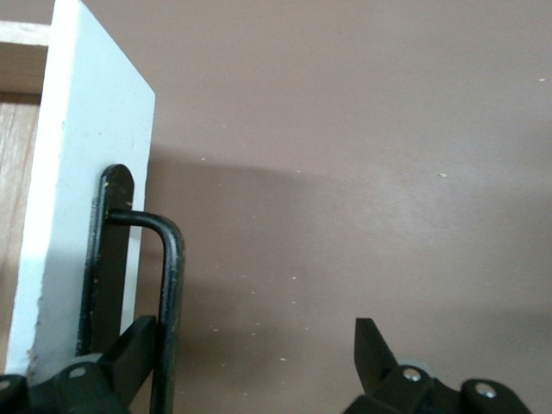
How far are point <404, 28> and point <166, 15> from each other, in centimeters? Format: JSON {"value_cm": 23.0}
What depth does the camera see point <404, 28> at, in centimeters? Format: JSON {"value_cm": 31.8}
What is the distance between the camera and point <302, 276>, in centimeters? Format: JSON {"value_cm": 29.4}
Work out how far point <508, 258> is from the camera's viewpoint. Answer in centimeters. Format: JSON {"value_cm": 29.4}
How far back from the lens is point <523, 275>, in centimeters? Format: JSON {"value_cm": 29.2}
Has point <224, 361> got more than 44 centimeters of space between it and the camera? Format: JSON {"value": false}
